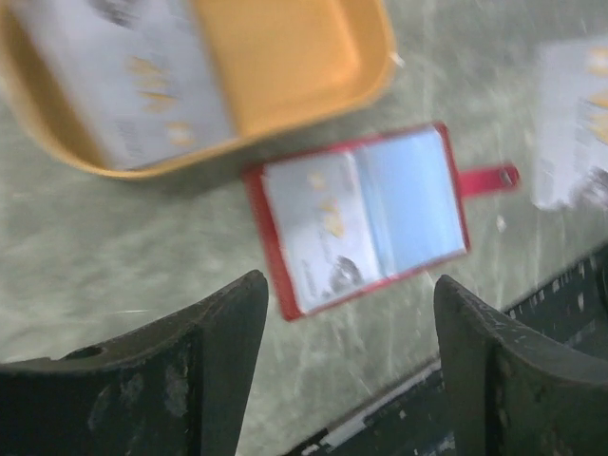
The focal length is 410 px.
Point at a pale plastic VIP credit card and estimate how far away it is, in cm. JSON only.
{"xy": [123, 47], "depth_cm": 19.2}
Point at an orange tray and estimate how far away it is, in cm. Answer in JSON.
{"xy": [310, 47], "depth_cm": 26.4}
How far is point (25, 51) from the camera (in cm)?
17.5
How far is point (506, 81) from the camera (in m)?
0.349
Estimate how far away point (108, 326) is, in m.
0.222
